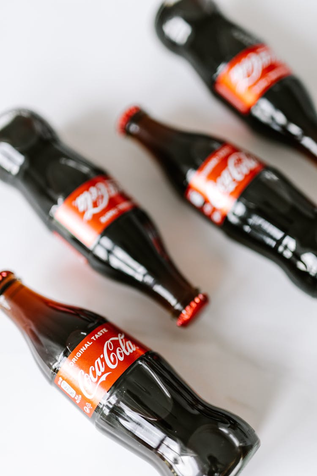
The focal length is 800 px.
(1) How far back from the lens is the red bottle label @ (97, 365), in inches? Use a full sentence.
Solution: In camera coordinates, the red bottle label @ (97, 365) has a depth of 20.9 inches.
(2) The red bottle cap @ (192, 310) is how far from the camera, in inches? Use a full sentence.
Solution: The estimated depth of the red bottle cap @ (192, 310) from the camera is 22.4 inches.
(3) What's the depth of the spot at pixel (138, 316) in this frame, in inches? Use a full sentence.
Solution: Seen from the camera, the spot at pixel (138, 316) lies at a depth of 24.4 inches.
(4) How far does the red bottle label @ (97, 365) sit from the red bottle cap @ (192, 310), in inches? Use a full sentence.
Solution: Measured point to point, the red bottle cap @ (192, 310) and the red bottle label @ (97, 365) are 3.3 inches apart.
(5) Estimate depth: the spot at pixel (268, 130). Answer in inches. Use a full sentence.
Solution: The depth of the spot at pixel (268, 130) is 25.2 inches.
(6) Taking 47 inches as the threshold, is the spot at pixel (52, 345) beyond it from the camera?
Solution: No
